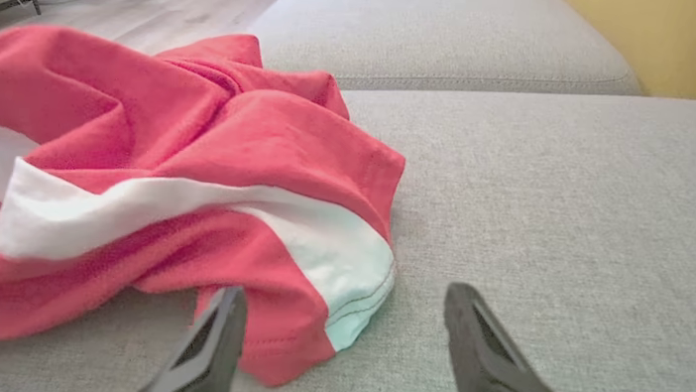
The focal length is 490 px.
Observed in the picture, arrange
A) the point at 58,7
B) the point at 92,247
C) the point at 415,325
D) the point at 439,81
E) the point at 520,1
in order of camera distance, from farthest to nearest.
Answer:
the point at 58,7, the point at 520,1, the point at 439,81, the point at 415,325, the point at 92,247

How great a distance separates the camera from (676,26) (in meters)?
0.595

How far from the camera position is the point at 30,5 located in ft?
9.608

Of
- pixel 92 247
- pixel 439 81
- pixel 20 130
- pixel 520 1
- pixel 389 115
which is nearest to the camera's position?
pixel 92 247

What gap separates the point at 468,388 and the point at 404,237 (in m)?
0.149

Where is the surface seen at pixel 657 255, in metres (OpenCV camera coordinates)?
(0.143, 0.027, 0.225)

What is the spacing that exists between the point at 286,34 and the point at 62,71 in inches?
19.91

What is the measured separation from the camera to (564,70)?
59.9 centimetres

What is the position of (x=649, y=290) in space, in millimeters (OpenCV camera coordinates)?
(129, 40, 205)

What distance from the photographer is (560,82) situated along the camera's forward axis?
1.945ft

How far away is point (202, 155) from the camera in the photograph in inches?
6.96

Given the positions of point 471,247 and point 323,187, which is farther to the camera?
point 471,247

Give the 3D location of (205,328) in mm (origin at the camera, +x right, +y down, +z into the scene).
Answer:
(-28, 26, 93)

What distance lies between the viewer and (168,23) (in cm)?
243.7

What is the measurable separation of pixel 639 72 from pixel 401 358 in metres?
0.637

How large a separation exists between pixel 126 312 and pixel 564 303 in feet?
0.598

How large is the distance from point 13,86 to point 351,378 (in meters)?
0.183

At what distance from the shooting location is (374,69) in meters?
0.612

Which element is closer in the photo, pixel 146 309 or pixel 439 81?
pixel 146 309

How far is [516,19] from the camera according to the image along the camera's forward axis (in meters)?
0.719

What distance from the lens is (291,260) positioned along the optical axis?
172 millimetres

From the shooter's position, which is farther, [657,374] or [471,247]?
[471,247]

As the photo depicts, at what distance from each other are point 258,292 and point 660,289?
0.555 ft
